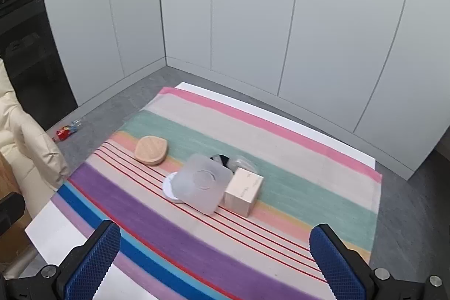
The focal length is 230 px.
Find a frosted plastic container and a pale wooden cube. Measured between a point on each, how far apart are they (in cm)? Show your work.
Frosted plastic container: at (201, 186), depth ~ 35.4 cm
Pale wooden cube: at (244, 193), depth ~ 33.3 cm
Difference across the image ~ 6.5 cm
Depth difference = 35.4 - 33.3 = 2.1 cm
Straight-line distance = sqrt(difference across the image**2 + depth difference**2) = sqrt(6.5**2 + 2.1**2) = 6.8 cm
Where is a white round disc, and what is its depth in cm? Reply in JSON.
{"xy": [168, 190], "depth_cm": 37.8}
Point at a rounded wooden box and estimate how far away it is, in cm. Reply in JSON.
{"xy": [151, 150], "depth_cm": 43.3}
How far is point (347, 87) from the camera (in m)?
0.94
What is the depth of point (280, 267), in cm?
30.6
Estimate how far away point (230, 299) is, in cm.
27.7
